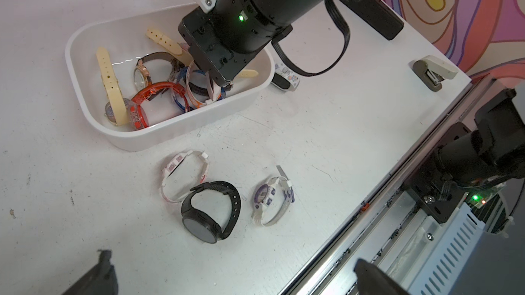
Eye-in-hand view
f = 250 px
I need to know whether the black-strapped watch seen at (x=199, y=224) is less than 10 cm from the hand's fingertips. Return JSON.
Answer: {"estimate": false}
